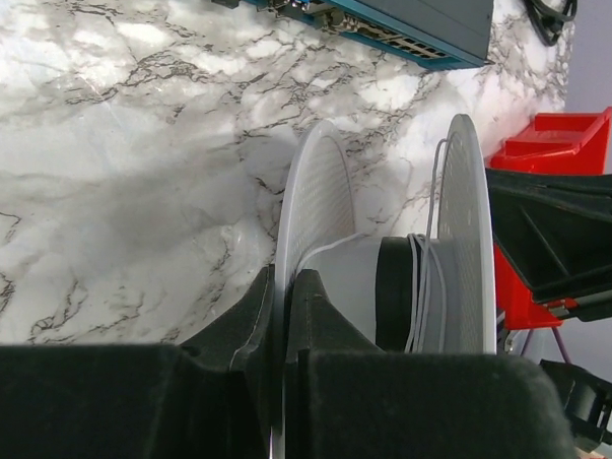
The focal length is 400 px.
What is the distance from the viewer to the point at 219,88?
20.7cm

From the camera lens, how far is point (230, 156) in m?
0.220

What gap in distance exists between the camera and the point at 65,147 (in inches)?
6.48

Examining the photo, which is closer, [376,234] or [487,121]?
[376,234]

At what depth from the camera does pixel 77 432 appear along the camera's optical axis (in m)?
0.031

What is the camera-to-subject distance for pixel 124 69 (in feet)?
0.571

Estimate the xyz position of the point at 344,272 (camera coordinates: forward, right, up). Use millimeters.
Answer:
(177, 17, -19)

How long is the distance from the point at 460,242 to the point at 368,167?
169 mm

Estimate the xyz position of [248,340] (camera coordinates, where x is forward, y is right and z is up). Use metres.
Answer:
(0.083, -0.012, -0.023)

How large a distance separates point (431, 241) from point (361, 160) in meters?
0.141

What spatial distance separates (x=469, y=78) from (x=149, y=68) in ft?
1.040

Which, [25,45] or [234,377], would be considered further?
[25,45]

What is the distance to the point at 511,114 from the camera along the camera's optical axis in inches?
18.39

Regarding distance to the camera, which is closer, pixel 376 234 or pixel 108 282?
pixel 108 282

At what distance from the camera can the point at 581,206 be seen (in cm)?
20.4

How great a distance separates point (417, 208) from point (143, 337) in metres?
0.256

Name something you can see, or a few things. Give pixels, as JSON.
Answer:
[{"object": "very thin white wire", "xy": [426, 286]}]

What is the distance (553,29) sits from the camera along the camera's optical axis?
48.5cm
